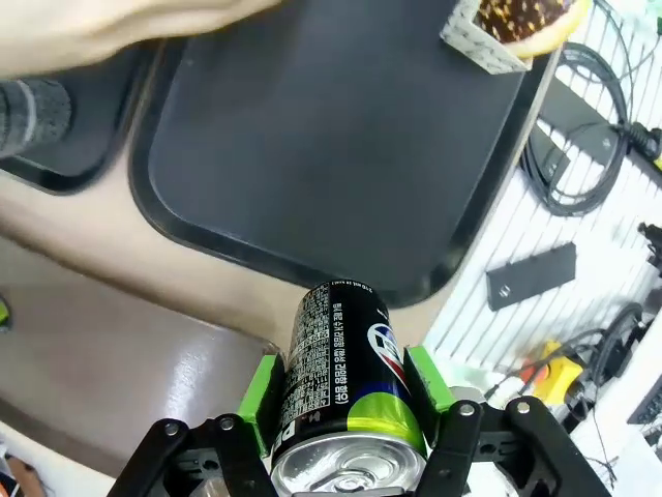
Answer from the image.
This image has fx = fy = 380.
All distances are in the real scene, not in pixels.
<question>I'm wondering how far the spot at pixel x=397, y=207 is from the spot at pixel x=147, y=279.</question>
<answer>21 centimetres</answer>
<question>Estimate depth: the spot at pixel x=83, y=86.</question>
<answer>22 centimetres</answer>
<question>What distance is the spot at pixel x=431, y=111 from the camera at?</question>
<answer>25 centimetres</answer>
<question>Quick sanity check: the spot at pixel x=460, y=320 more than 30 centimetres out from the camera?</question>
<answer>yes</answer>
